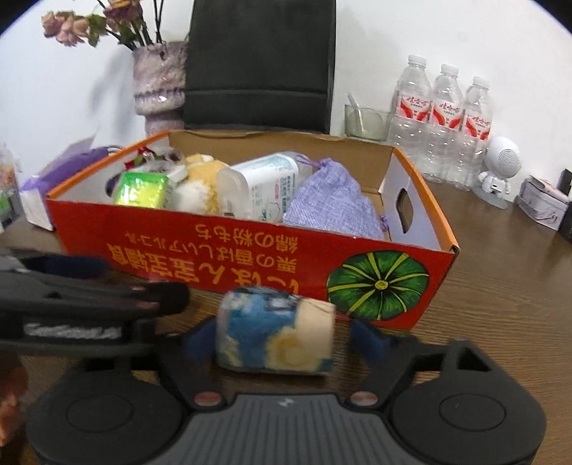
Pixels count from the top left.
Identify whichever of pixel 477,333 and pixel 355,267 lies farther from the camera. Answer in a sentence. Pixel 477,333 is further away.
Identify whichever of pixel 457,265 and pixel 188,217 lies farther from the camera. Answer in a sentence. Pixel 457,265 is further away.
Identify whichever of pixel 264,56 and pixel 87,120 lies farther from the camera. Answer in a sentence. Pixel 87,120 is further away.
How far off is pixel 195,80 from whoever took this picture? (Unit: inches) A rough figure will do. Answer in a sentence. Pixel 195,80 sits about 14in away.
Pixel 457,265 is how far from pixel 188,217? (Unit: inches) A rough figure will do. Tell me briefly. Around 10in, point to point.
